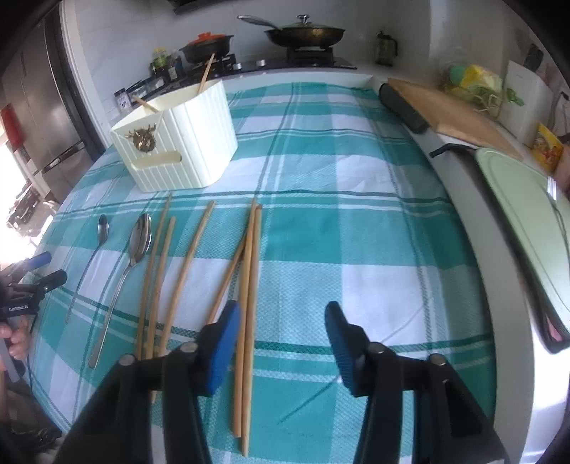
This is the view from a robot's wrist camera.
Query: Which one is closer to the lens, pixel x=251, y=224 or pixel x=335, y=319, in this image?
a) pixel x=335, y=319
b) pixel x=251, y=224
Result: a)
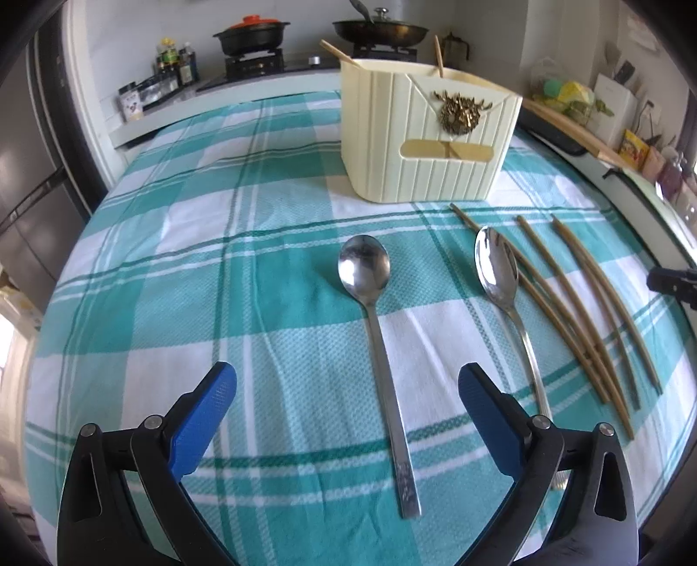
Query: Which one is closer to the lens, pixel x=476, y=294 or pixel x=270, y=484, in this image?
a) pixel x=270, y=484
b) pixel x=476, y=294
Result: a)
